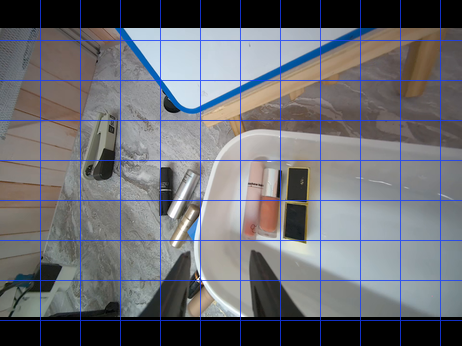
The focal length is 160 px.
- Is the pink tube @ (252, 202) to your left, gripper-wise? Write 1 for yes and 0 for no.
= 0
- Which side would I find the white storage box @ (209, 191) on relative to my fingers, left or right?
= left
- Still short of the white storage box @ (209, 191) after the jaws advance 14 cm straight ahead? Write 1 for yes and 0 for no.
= 0
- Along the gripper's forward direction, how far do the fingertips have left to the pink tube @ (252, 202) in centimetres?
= 10.0
